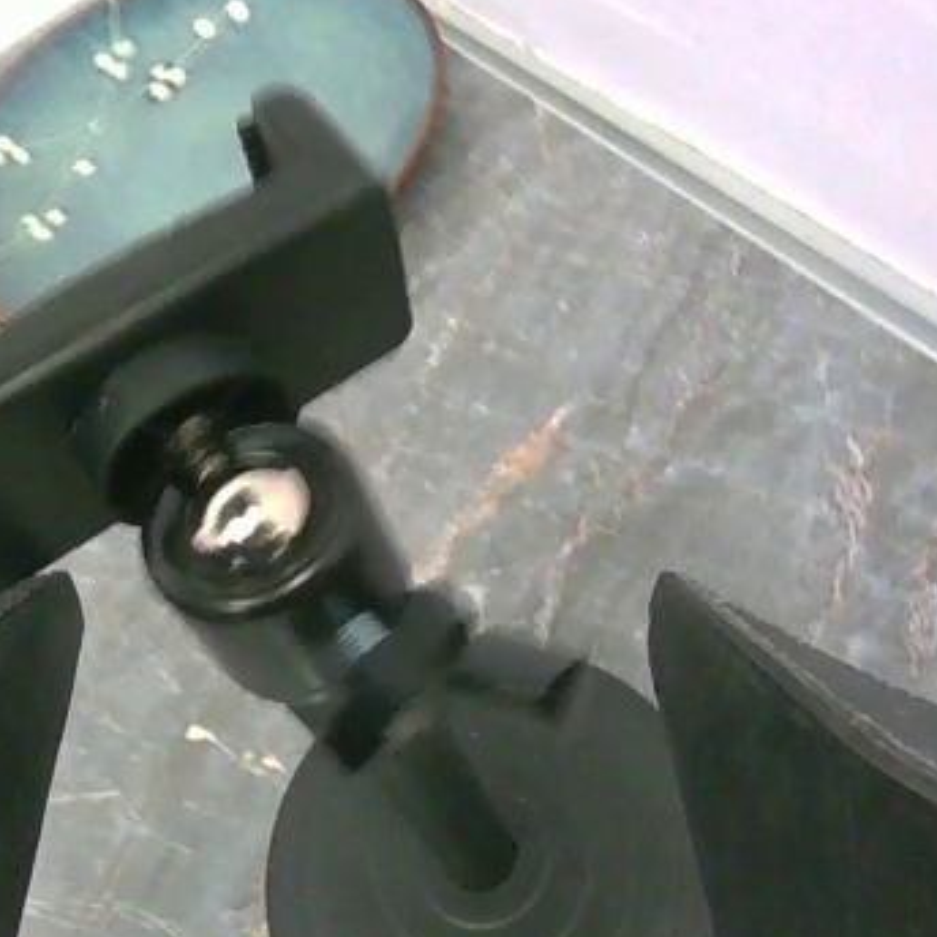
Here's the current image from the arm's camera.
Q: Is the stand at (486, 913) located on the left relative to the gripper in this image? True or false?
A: False.
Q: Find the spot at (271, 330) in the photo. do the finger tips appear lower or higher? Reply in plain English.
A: The finger tips are lower in the photo.
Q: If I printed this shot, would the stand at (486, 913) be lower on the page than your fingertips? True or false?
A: True.
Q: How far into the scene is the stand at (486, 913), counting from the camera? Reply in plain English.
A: 0.244 m.
